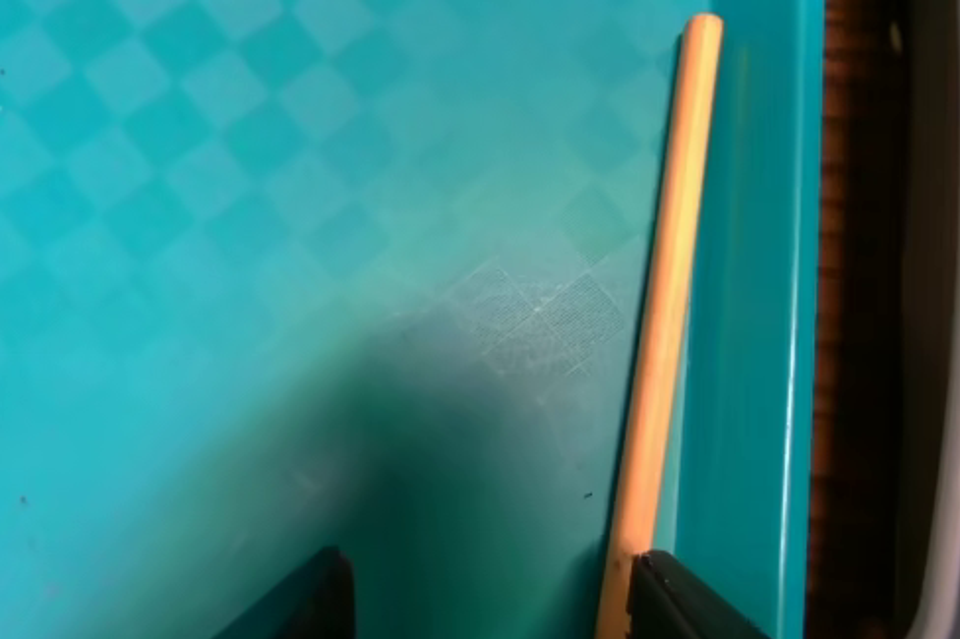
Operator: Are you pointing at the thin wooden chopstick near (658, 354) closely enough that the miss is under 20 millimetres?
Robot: no
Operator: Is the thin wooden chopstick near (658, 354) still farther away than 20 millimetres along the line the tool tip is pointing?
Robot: yes
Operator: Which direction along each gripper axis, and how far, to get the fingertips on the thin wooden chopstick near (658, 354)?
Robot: right by 30 millimetres / up by 23 millimetres / forward by 32 millimetres
